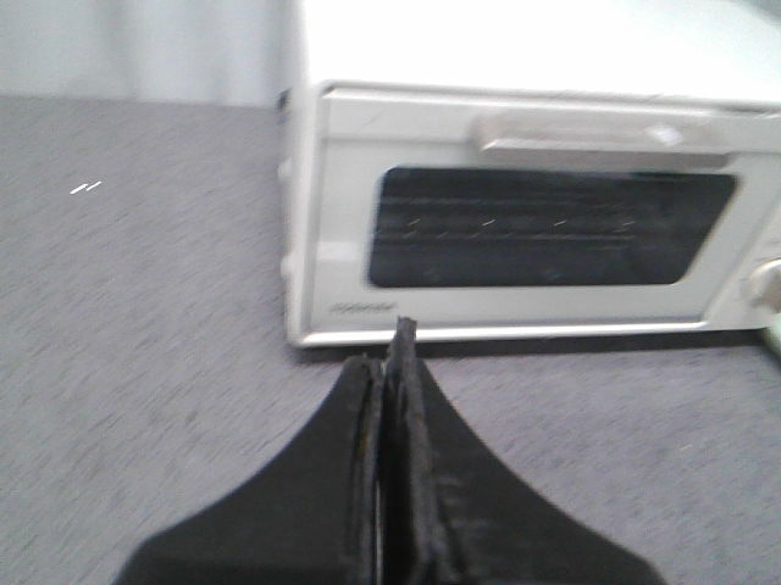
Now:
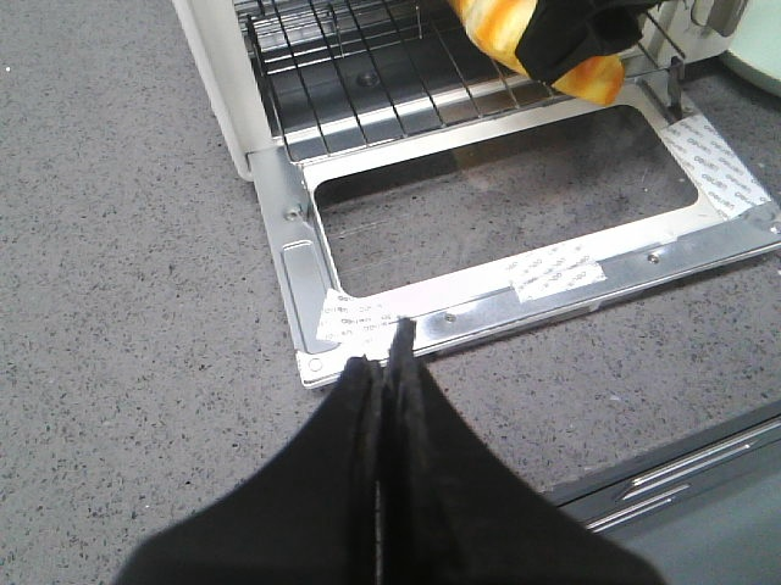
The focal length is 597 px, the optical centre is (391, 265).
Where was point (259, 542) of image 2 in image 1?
on the gripper
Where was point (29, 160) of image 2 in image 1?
[80, 274]
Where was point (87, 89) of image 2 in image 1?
[155, 223]
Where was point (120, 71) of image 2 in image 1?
[191, 214]
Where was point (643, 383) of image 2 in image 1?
out of view
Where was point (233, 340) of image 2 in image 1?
hidden
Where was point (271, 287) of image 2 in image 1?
hidden
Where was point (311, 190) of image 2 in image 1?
hidden
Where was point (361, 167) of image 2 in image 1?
hidden
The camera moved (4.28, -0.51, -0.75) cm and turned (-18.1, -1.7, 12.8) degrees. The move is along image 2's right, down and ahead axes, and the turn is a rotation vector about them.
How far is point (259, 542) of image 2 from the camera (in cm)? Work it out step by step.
In image 1: it moves with the camera, so can't triangulate
Depth ≈ 5.8 cm
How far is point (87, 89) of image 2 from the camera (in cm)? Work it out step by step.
In image 1: (155, 223)
Lens distortion: small
Corrected for the turn = (155, 223) rotated by (18.1, 1.7, -12.8) degrees = (136, 82)
Disparity in x = 136 - 87 = 49 px
Pixels from centre = 136 - 391 = -255 px
Depth = (focal length * move right - pixels from centre * move ahead) / disparity = (597 * 4.28 - (-255) * (-0.75)) / 49 = (2555.16 - 191.25) / 49 = 2363.91 / 49 = 48.2 cm
